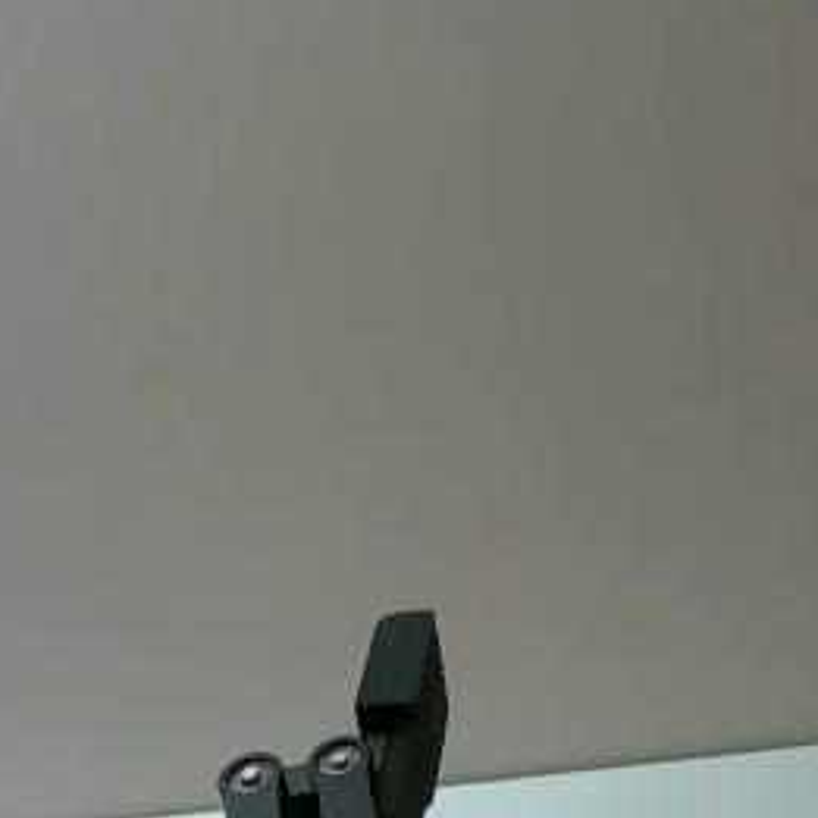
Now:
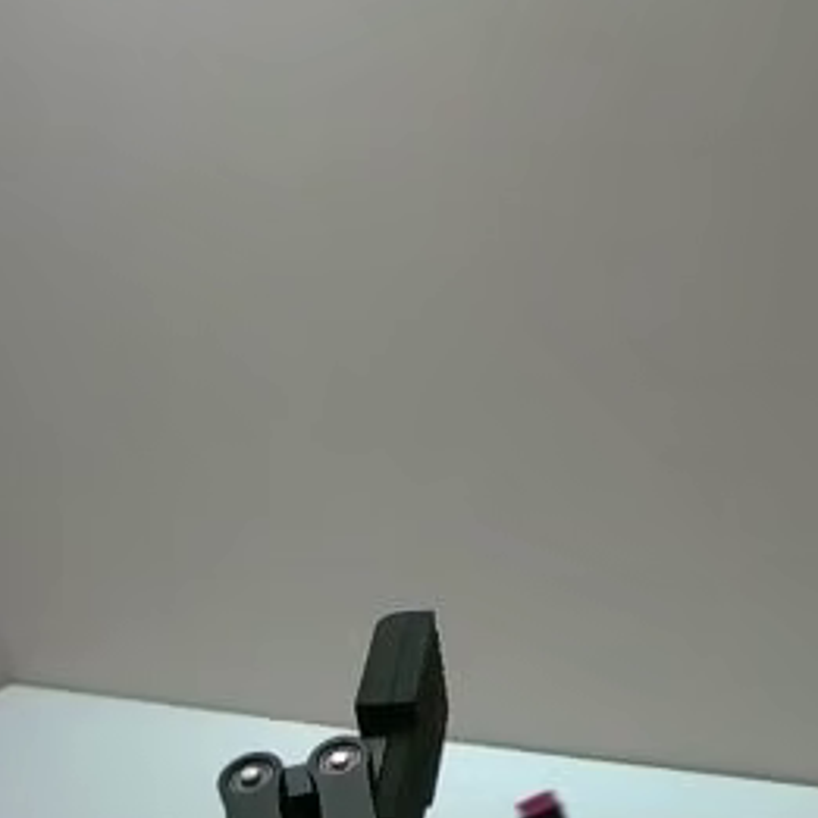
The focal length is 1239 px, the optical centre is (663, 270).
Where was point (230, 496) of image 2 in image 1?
out of view
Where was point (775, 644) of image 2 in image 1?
[300, 655]
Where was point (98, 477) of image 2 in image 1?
out of view
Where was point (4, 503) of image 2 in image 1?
out of view
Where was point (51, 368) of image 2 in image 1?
out of view
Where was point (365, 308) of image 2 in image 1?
out of view
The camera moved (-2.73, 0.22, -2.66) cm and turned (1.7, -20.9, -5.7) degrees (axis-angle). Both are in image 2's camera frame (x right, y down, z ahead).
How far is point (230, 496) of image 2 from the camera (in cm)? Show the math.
In image 1: out of view, so can't triangulate
Depth by eye ≈ 74.7 cm
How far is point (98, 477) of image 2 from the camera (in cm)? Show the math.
In image 1: out of view, so can't triangulate
Depth by eye ≈ 80.9 cm
